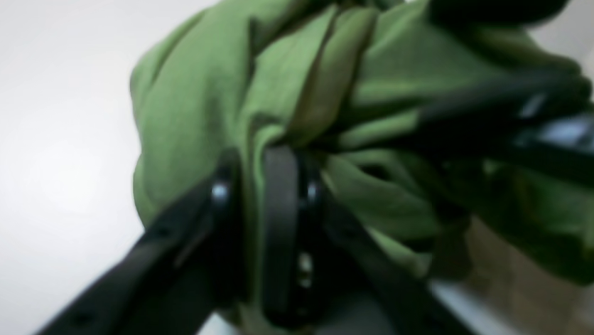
- estimated depth of the surface at (x=74, y=65): 18.8cm.
- sensor-to-surface at (x=212, y=136) distance: 11.9cm.
- depth to the surface at (x=127, y=190): 16.8cm.
- distance from camera to the surface at (x=96, y=141): 17.4cm.
